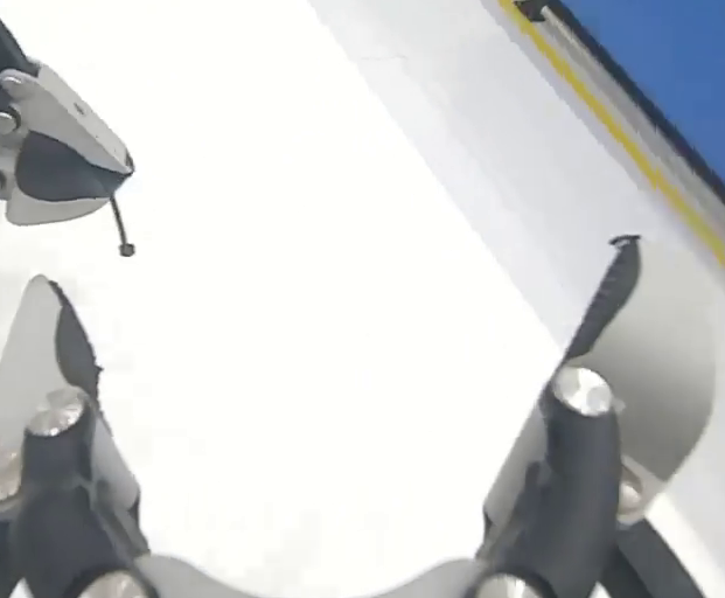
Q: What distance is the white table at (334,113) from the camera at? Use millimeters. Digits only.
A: 545
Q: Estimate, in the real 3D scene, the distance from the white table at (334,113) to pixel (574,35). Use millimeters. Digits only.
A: 2099
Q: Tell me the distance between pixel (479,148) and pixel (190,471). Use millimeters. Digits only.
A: 1578
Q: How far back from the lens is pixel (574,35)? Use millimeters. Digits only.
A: 2189
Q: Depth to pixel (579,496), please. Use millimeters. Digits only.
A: 72
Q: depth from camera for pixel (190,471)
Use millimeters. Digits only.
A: 343
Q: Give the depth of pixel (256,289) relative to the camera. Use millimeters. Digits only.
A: 419
